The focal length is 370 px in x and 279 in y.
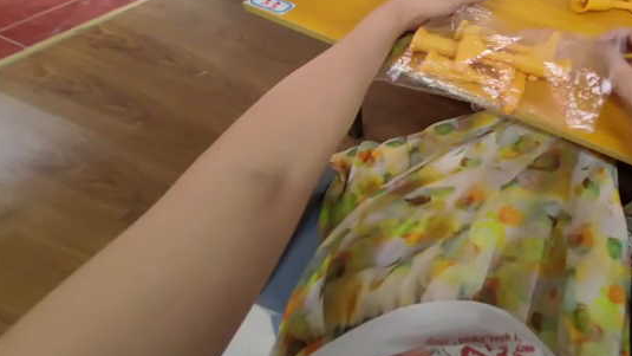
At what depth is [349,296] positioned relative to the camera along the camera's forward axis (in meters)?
0.434

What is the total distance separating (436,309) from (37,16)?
175.7 cm

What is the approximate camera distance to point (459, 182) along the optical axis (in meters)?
0.503

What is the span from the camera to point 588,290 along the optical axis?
0.414m

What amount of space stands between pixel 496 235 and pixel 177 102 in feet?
3.406

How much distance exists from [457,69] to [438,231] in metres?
0.260

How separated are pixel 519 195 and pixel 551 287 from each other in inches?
4.69

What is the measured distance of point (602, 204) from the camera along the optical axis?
429 mm

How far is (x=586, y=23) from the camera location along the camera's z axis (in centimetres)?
35.3

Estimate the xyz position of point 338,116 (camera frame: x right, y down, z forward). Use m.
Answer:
(0.012, -0.058, 0.297)

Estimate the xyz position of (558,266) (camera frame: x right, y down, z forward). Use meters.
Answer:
(0.251, 0.136, 0.398)

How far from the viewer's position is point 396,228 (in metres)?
0.488

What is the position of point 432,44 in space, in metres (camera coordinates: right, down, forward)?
(0.096, -0.159, 0.323)

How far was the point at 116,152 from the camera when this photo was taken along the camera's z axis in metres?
1.188

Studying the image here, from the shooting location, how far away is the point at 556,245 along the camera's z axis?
41.0cm

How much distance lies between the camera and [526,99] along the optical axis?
330mm
